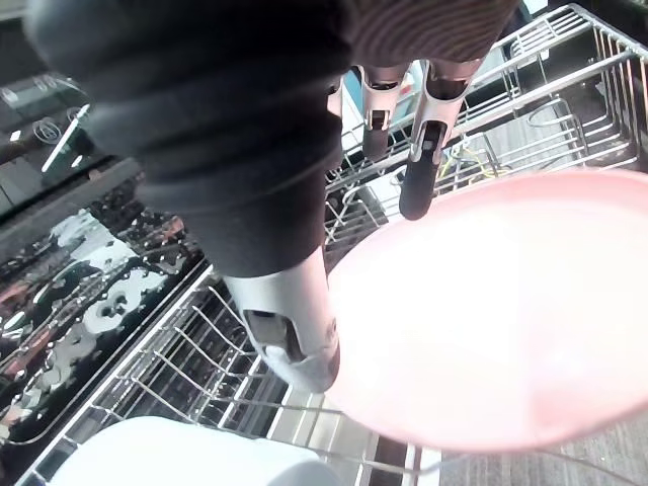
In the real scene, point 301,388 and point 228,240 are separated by 49mm, point to point.
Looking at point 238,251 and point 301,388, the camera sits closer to point 238,251.
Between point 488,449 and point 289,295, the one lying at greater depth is point 488,449.
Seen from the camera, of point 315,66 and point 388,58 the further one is point 388,58.
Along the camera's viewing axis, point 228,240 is 61mm out.
